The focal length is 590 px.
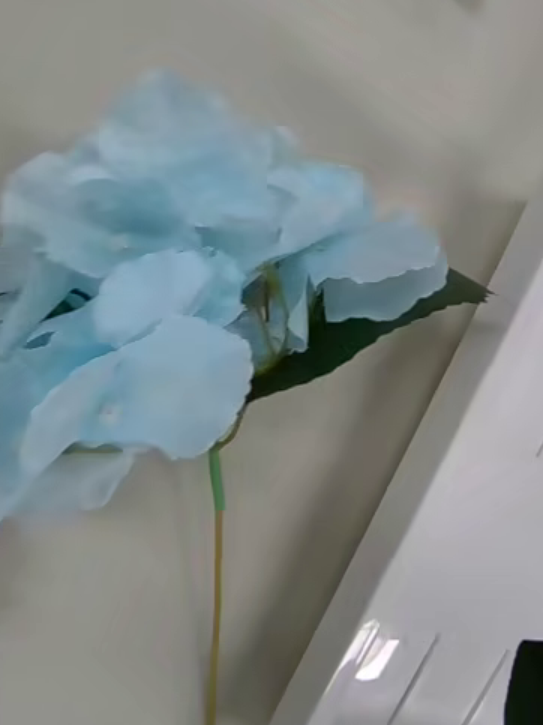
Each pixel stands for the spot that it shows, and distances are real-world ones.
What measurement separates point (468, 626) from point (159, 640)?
0.159 m

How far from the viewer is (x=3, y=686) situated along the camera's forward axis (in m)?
0.253

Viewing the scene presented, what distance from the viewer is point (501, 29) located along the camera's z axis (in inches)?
9.26

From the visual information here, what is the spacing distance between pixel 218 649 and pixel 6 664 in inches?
3.75

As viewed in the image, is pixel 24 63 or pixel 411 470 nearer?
pixel 24 63

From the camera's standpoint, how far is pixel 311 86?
0.726ft

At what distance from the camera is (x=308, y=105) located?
22.3cm

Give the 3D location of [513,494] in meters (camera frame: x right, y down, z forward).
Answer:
(0.118, 0.064, 0.293)

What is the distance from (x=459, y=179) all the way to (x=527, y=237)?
3.7 cm

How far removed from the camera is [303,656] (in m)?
0.270

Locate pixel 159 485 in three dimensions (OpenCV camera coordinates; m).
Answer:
(-0.047, 0.052, 0.247)

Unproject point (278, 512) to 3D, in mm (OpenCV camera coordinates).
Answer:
(3, 68, 266)

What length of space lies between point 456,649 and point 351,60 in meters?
0.285

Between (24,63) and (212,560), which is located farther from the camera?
(212,560)

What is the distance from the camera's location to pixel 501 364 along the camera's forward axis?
22.9 centimetres

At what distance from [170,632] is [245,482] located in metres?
0.081

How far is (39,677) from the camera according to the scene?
256 mm

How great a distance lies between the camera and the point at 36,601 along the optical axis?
246mm

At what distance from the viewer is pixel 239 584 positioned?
271mm

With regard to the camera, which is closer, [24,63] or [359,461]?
[24,63]

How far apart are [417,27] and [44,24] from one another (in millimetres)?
136
